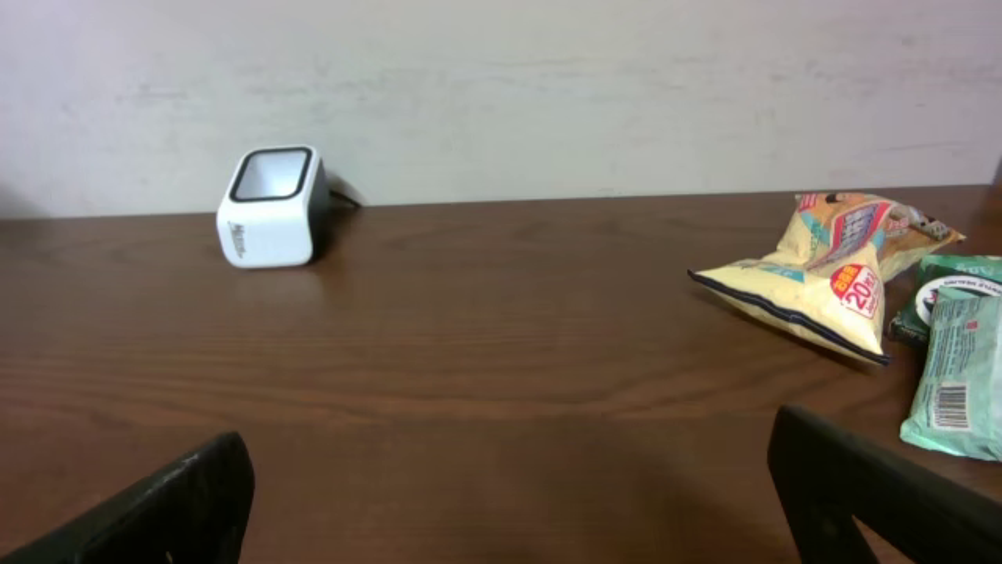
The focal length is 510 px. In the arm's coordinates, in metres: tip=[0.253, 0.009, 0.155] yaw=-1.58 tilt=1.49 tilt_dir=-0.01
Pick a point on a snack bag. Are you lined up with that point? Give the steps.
Snack bag: pixel (857, 235)
Where the gripper would land if it went straight down: below the picture
Gap right in the picture ≈ 0.265 m
Gap up in the picture ≈ 0.280 m
Picture right, in the arm's axes = (cos(yaw), sin(yaw)) = (cos(-1.58), sin(-1.58)) = (-0.009, -1.000)
Picture up, in the arm's axes = (-sin(yaw), cos(yaw)) = (1.000, -0.009)
Move = gap right * picture right + gap up * picture up = 0.265 * (-0.009, -1.000) + 0.280 * (1.000, -0.009) = (0.278, -0.268) m
New position = tip + move = (0.253, 0.009) + (0.278, -0.268) = (0.531, -0.259) m
Distance to move = sqrt(0.278^2 + (-0.268)^2) = 0.386 m
Lined up (within 0.02 m)? 0.386 >= 0.02, so no
